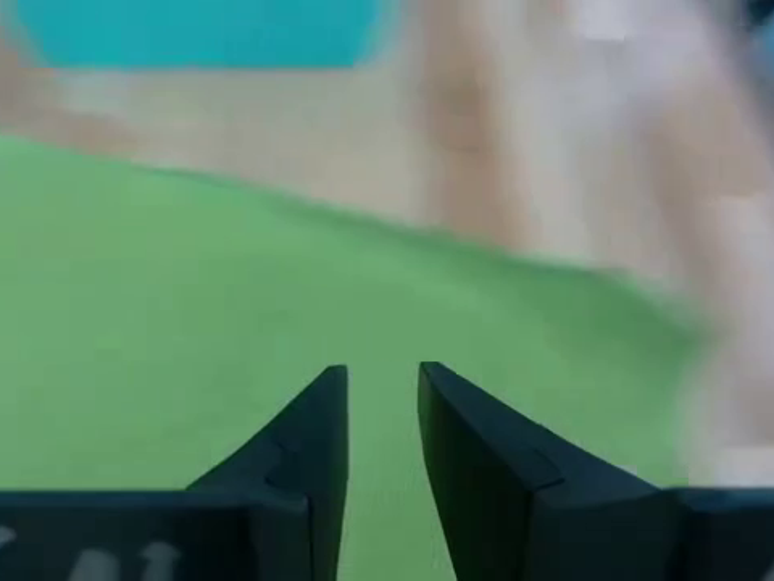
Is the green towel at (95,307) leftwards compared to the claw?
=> yep
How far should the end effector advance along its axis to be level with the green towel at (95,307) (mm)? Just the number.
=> 91
